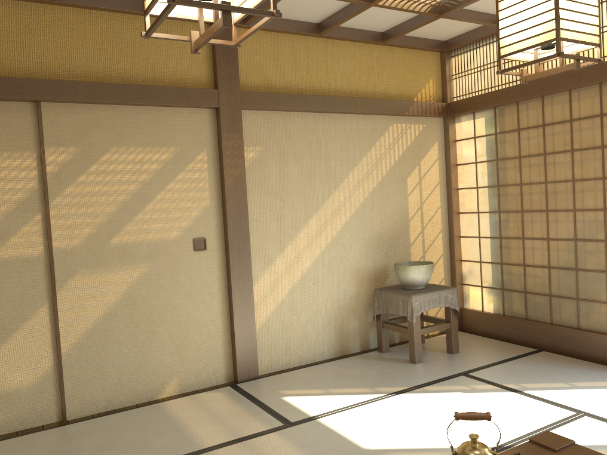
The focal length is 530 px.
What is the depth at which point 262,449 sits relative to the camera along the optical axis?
3084 mm

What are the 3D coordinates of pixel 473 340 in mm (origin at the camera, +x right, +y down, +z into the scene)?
(1644, 1089, 5126)

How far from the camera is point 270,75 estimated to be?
4505mm

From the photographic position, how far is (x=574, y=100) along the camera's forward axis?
437cm

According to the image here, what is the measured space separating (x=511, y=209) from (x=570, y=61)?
4.50ft

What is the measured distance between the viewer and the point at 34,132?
3636 millimetres

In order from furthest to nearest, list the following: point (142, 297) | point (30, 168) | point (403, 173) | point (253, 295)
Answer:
point (403, 173)
point (253, 295)
point (142, 297)
point (30, 168)

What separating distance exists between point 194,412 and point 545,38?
3187mm

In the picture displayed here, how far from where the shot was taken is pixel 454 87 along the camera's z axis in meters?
5.47

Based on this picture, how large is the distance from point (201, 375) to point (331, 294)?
4.47 ft

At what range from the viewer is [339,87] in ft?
15.9

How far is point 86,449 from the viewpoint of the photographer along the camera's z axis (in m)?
3.22

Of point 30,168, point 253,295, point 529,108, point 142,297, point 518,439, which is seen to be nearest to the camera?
point 518,439

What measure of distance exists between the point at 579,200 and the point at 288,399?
287 cm

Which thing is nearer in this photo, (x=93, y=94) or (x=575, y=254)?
(x=93, y=94)

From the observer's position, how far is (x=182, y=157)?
13.6 ft

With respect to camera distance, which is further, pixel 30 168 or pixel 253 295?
pixel 253 295

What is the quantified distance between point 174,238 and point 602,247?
340cm

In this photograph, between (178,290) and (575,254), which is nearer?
(178,290)

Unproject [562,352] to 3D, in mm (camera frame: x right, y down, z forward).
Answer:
(2238, 1082, 4580)

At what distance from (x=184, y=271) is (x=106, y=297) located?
23.7 inches

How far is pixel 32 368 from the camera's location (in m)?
3.64

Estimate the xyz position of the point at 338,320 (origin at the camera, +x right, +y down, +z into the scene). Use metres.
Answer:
(0.32, 0.86, 4.88)
